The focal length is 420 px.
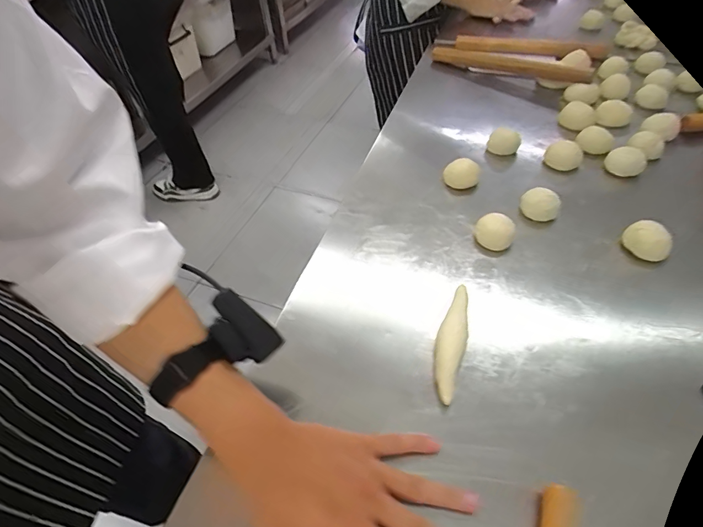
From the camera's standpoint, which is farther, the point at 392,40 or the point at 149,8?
the point at 149,8

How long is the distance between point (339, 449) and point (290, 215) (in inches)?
68.72

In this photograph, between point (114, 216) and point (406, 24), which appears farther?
point (406, 24)

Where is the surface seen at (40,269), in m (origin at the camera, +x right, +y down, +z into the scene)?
(-0.222, 0.005, 0.298)

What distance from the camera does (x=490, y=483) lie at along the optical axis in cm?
34.9

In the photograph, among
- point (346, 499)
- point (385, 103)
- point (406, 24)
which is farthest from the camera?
point (385, 103)

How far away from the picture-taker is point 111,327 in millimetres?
305

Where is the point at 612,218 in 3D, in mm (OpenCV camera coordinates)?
(343, -59, 550)

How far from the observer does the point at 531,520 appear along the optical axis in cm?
32.8

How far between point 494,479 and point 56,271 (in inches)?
14.85

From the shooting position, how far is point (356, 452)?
0.34 m

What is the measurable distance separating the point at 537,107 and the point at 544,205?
323 millimetres

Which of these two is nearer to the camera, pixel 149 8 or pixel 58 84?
pixel 58 84

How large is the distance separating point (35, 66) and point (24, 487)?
1.756 feet

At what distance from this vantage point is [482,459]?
361 mm

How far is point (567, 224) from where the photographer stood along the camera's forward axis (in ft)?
1.82

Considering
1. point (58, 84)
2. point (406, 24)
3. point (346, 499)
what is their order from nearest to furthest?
point (58, 84)
point (346, 499)
point (406, 24)

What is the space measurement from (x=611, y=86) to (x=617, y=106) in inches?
5.44

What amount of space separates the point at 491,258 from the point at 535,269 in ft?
0.19

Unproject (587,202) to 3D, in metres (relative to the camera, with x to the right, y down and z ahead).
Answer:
(0.333, -0.086, 0.590)

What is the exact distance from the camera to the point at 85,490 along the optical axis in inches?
23.82

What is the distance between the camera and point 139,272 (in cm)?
31.1

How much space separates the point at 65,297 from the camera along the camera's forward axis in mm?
301
